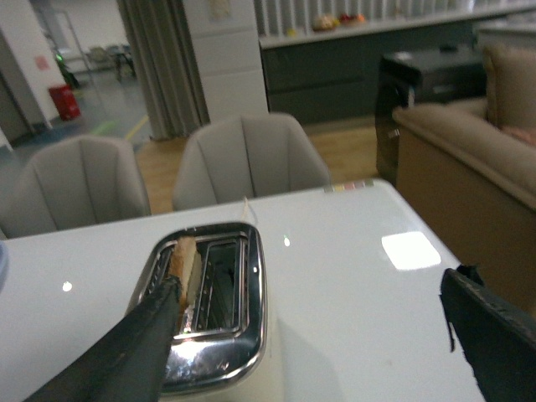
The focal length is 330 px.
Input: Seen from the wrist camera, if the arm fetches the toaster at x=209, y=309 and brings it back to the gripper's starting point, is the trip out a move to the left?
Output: yes
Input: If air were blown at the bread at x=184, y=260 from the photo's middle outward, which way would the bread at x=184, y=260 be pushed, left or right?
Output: left
